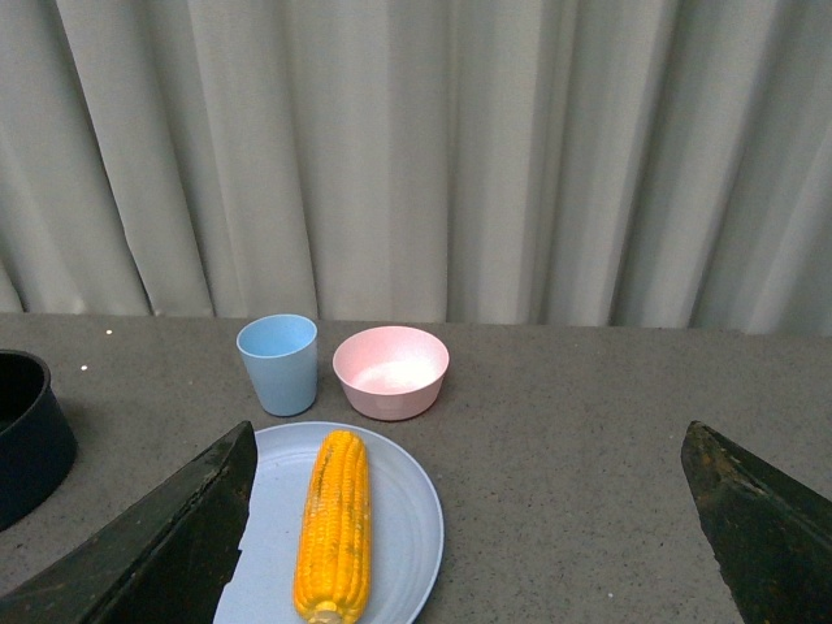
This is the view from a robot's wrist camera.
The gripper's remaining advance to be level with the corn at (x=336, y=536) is 5.9 inches.
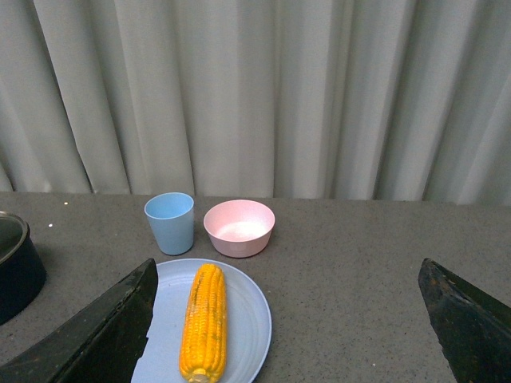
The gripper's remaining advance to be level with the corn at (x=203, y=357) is 4.7 inches.
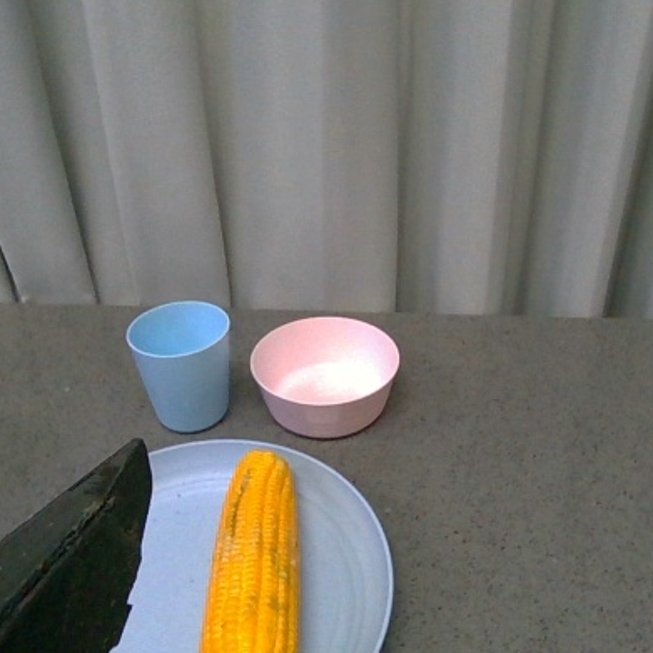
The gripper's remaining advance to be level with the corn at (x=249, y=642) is 4.8 inches.
